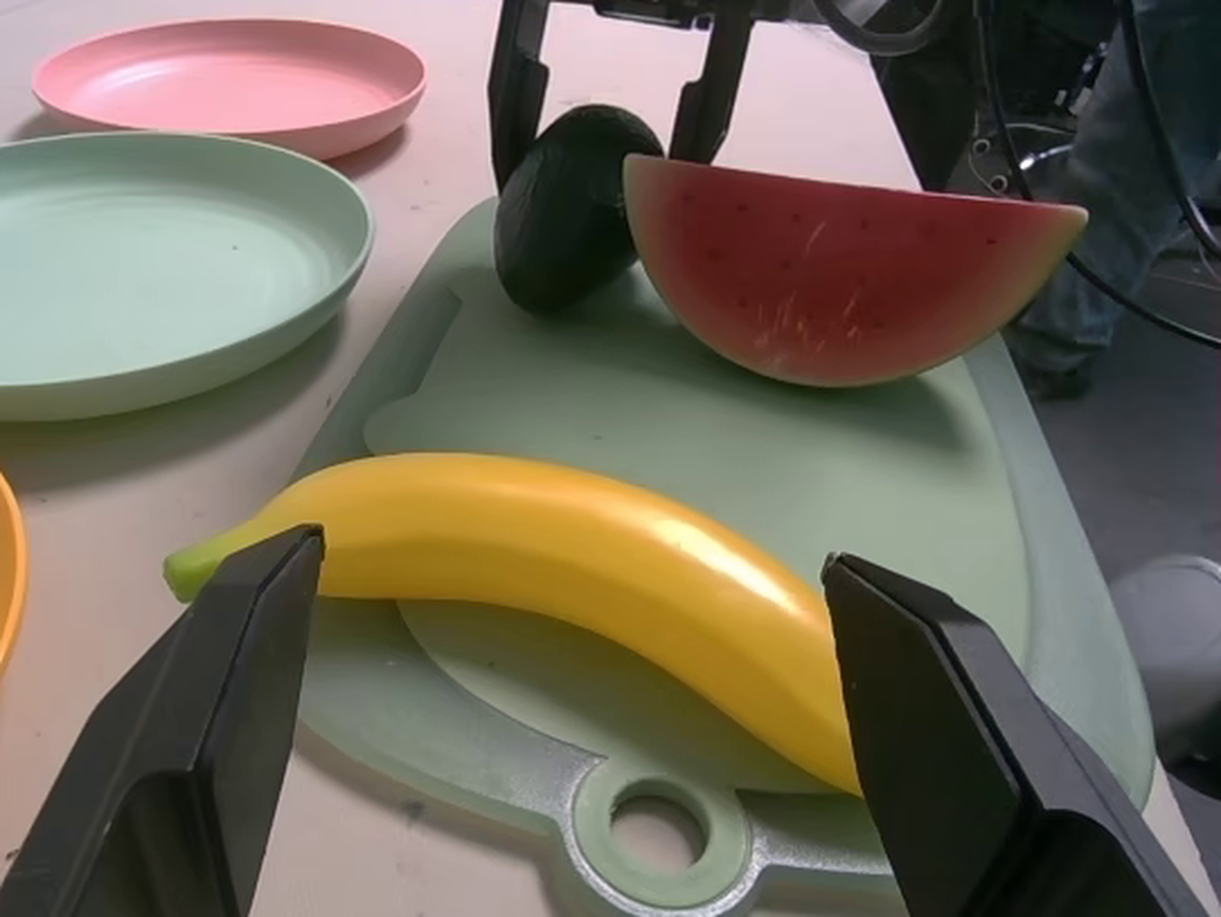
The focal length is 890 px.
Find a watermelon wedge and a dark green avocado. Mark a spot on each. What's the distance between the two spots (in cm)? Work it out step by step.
Watermelon wedge: at (812, 282), depth ≈ 26.5 cm
Dark green avocado: at (562, 233), depth ≈ 29.9 cm
Offset in the image plane ≈ 7.7 cm
Depth offset = 29.9 − 26.5 = 3.4 cm
Total distance = √(offset in the image plane² + depth offset²) = √(7.7² + 3.4²) = 8.4 cm
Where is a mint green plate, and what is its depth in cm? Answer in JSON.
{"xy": [86, 273], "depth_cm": 32.0}
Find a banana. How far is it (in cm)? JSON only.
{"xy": [582, 548], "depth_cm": 18.1}
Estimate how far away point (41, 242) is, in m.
0.334
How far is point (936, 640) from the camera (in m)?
0.096
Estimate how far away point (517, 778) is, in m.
0.172
